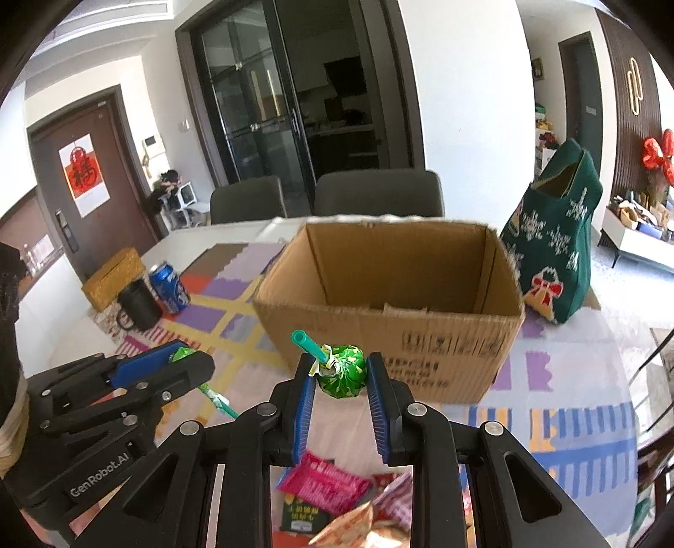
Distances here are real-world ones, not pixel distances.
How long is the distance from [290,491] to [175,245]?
969mm

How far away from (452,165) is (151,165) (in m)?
2.302

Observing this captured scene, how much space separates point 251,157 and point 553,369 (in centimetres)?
199.4

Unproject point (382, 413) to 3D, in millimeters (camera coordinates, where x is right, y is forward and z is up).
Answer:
(14, 79, -41)

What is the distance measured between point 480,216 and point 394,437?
4.797ft

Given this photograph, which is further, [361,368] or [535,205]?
[535,205]

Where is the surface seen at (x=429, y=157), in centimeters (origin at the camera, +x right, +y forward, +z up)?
(45.1, 114.1, 67.2)

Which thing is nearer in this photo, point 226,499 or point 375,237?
point 226,499

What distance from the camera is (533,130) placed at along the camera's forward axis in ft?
2.667

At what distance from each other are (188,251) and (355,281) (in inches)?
26.88

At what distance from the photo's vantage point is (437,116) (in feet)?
3.224

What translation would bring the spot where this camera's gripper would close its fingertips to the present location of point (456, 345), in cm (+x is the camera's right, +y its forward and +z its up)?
(8.7, 5.3, -0.6)

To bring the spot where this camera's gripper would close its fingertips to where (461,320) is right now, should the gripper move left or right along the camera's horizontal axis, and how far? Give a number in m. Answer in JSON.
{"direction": "right", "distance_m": 0.082}

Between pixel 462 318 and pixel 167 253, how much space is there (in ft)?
3.227

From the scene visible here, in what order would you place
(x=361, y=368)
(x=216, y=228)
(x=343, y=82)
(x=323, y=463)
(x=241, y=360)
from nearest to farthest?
(x=361, y=368) → (x=323, y=463) → (x=241, y=360) → (x=216, y=228) → (x=343, y=82)

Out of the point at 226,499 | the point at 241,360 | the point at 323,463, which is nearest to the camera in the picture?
the point at 226,499

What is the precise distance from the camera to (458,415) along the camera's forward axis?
244mm

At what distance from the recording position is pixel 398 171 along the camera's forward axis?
63.6 centimetres

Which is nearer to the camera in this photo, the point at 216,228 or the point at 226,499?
the point at 226,499

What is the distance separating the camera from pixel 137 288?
0.449 metres

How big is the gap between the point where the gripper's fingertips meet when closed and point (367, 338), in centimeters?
8.0

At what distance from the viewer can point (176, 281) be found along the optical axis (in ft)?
1.529

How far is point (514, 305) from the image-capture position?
17.4 centimetres

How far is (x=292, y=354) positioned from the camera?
0.865ft

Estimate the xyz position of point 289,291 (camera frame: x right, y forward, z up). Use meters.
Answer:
(-0.059, 0.291, -0.001)

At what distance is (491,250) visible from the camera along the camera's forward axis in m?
0.248

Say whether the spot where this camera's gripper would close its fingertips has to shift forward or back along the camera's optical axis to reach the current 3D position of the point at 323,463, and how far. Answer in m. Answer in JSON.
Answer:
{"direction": "forward", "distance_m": 0.087}
